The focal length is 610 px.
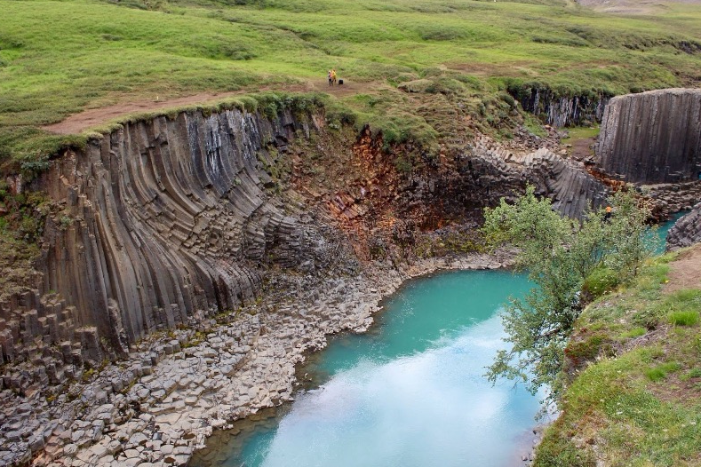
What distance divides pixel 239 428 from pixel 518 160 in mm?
26264

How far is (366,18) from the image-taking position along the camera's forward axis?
209 feet

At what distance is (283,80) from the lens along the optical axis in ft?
126

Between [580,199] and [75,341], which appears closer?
[75,341]

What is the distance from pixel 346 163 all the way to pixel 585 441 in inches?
1023

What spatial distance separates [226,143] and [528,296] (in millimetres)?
16990

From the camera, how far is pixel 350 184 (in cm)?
3568

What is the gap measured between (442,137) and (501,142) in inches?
197

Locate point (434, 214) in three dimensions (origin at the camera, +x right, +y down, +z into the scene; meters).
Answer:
(5.16, -1.17, 37.58)

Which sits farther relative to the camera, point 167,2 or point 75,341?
point 167,2

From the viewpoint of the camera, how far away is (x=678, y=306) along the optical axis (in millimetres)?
14840

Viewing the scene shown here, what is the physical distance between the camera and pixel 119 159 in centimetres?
2471

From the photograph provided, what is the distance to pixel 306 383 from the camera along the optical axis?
79.0ft

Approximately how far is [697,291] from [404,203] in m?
22.4

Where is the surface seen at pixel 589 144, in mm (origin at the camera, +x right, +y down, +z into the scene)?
(17768, -6636, 45870)

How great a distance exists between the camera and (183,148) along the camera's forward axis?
91.3 ft

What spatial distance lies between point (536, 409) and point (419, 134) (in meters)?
20.2

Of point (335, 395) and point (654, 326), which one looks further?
point (335, 395)

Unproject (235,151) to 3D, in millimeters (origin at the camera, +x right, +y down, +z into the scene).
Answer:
(-5701, -4085, 30578)

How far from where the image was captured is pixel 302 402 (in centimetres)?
2282

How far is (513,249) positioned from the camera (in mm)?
37728

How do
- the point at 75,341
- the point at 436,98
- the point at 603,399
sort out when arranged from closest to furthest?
the point at 603,399
the point at 75,341
the point at 436,98

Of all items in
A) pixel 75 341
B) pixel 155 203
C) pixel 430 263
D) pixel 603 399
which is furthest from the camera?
pixel 430 263
